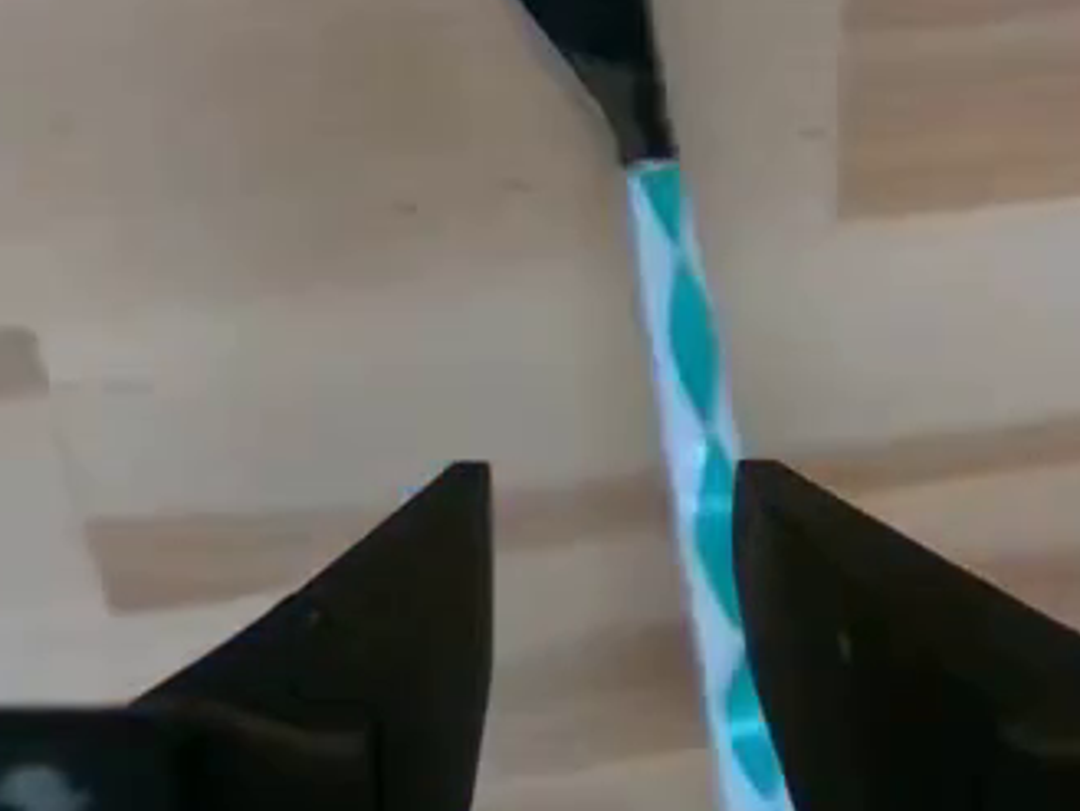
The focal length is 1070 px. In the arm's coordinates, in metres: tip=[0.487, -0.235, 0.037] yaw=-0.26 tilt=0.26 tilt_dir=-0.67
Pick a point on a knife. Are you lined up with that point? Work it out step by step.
Knife: pixel (671, 349)
Spot straight below the gripper: (536, 342)
Gap right in the picture: about 0.018 m
Gap up in the picture: about 0.000 m
Picture right, in the arm's axes = (cos(yaw), sin(yaw)) = (cos(-0.26), sin(-0.26)) = (0.966, -0.257)
Picture up, in the arm's axes = (-sin(yaw), cos(yaw)) = (0.257, 0.966)
Move = gap right * picture right + gap up * picture up = 0.018 * (0.966, -0.257) + 0.000 * (0.257, 0.966) = (0.017, -0.005) m
Target = tip + move = (0.487, -0.235) + (0.017, -0.005) = (0.504, -0.240) m
Distance to move = sqrt(0.017^2 + (-0.005)^2) = 0.018 m
Lined up (within 0.02 m)? 0.018 < 0.02, so yes
